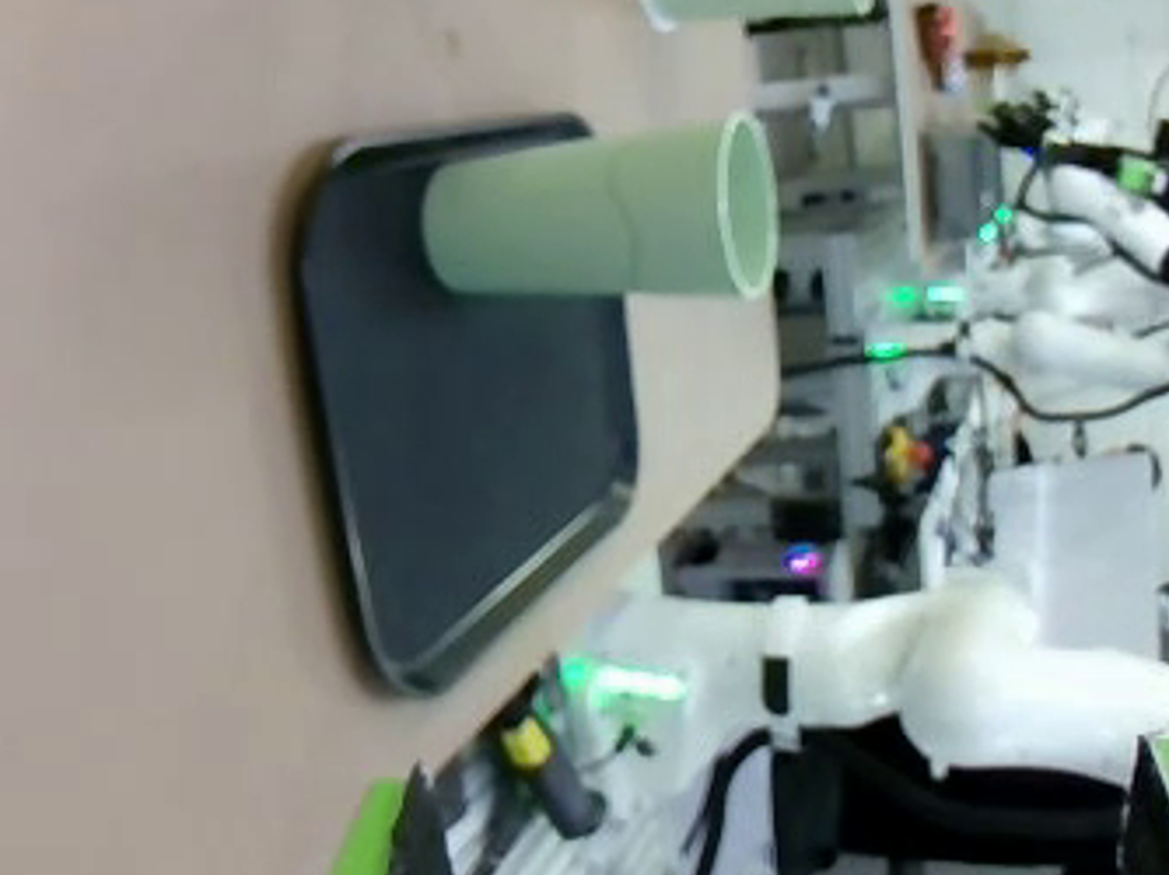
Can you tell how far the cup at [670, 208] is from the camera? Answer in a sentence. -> Relative to the camera, the cup at [670, 208] sits at a depth of 22.4 inches.
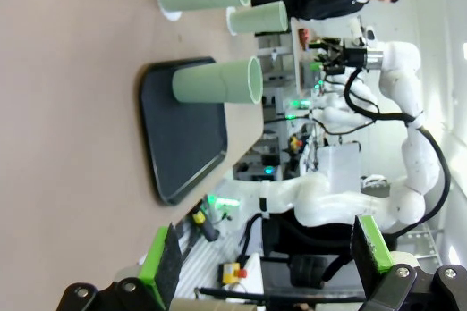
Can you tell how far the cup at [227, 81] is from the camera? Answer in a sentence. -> Relative to the camera, the cup at [227, 81] sits at a depth of 22.6 inches.
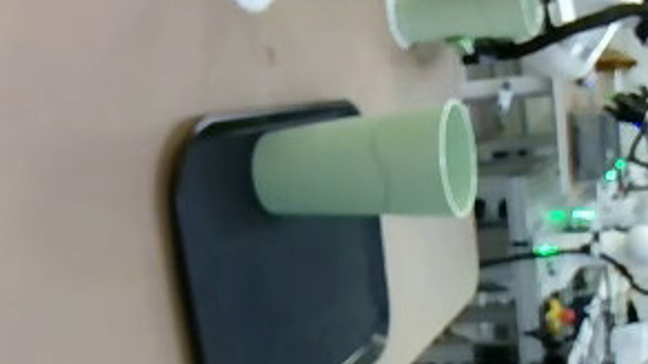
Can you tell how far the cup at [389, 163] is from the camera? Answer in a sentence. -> Relative to the camera, the cup at [389, 163] sits at a depth of 22.6 inches.
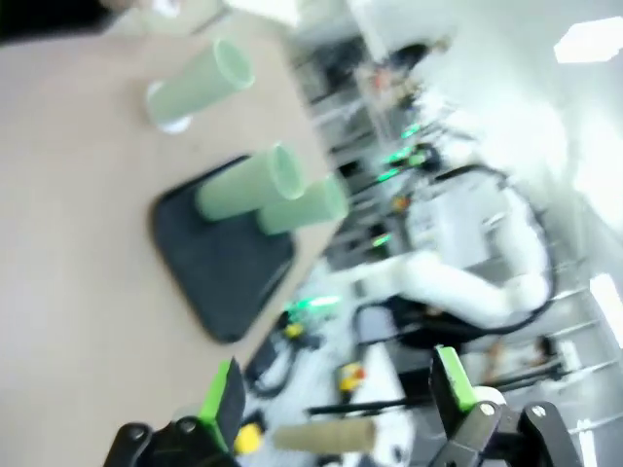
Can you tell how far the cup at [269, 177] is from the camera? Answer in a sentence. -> Relative to the camera, the cup at [269, 177] sits at a depth of 19.4 inches.
